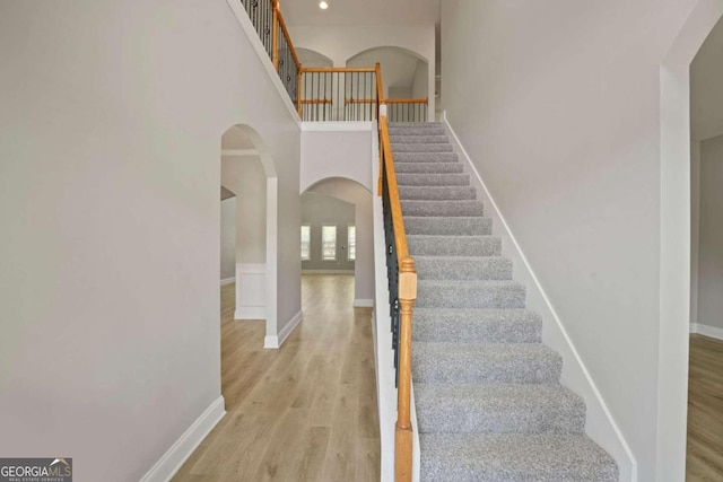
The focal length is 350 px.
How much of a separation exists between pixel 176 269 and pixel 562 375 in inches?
93.3

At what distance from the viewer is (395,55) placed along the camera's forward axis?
939 centimetres

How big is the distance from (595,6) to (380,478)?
2.80 meters

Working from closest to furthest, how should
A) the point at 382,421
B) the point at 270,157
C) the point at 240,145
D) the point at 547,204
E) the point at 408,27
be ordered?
the point at 382,421, the point at 547,204, the point at 270,157, the point at 240,145, the point at 408,27

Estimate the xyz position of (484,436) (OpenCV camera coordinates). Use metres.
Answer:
(0.65, 1.03, 1.86)

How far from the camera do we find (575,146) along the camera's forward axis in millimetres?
2074

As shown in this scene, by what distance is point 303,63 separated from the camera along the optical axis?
9.39 metres

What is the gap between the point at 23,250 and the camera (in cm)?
112

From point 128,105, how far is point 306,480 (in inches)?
82.6

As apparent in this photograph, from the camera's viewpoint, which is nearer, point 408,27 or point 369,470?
point 369,470

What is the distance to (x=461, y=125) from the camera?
4.76 metres

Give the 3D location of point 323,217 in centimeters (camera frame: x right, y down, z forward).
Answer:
(-156, -98, 1450)

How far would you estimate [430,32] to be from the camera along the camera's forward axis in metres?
7.46

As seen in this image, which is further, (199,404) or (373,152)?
(373,152)

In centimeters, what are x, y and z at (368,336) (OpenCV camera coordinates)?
(10, 131, 482)

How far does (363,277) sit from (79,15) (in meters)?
6.18

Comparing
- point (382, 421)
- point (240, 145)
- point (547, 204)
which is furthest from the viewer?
point (240, 145)

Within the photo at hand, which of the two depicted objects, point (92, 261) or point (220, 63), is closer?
point (92, 261)

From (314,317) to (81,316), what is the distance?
4.74 metres

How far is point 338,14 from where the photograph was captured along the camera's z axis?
709 cm

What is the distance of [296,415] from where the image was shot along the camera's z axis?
263 cm

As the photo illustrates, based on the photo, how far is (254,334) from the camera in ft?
15.9

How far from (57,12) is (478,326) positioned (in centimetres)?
259
